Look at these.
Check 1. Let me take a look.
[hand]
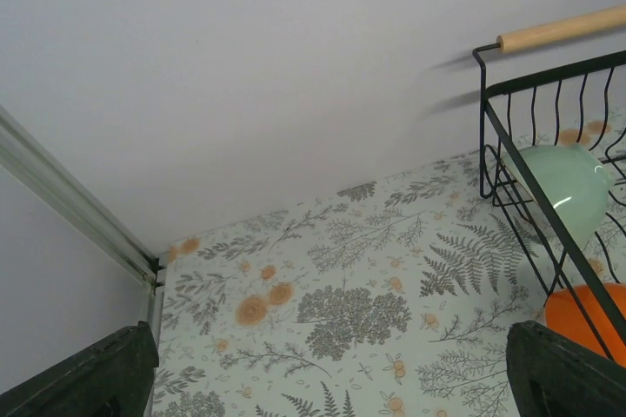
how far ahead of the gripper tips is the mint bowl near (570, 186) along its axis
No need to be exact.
254 mm

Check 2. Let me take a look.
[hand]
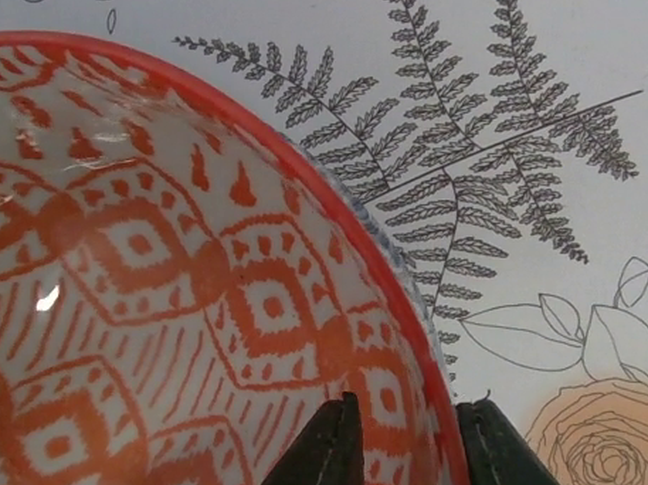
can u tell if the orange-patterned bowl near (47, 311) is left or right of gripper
Left

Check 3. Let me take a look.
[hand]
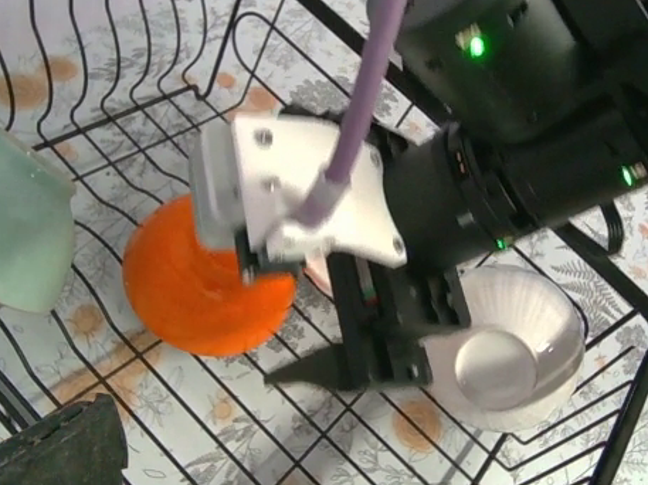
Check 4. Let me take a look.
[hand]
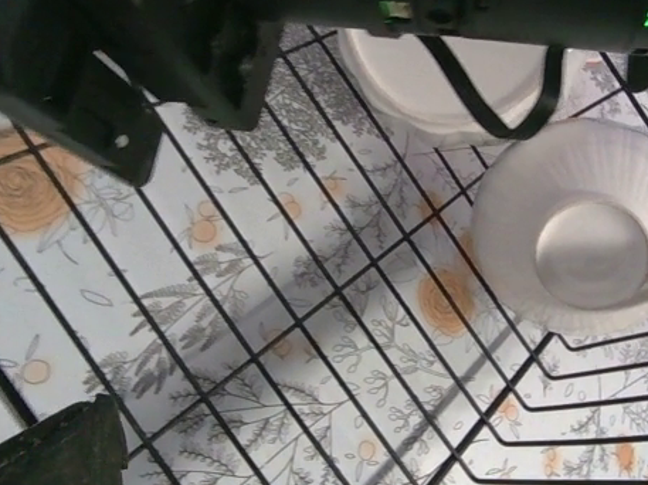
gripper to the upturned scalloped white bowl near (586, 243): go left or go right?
Right

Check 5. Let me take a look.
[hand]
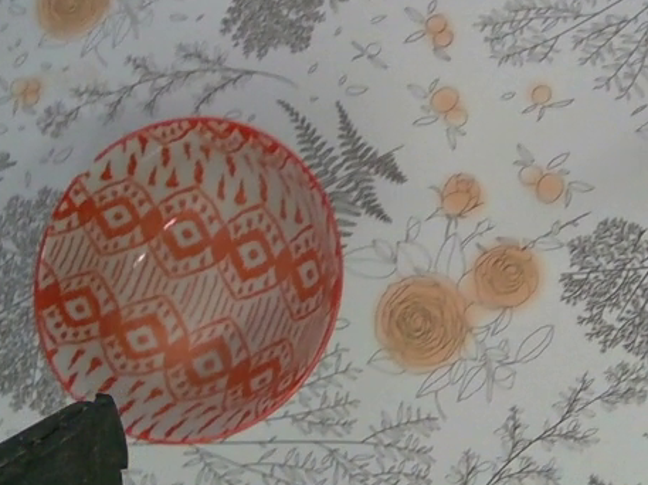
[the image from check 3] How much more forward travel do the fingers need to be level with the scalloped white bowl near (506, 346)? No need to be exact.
247 mm

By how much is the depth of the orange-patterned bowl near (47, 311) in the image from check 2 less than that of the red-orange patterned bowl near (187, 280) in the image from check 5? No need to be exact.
144 mm

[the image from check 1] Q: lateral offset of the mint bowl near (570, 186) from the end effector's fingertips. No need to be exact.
226 mm right

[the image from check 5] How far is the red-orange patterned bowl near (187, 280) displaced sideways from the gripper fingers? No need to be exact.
94 mm left

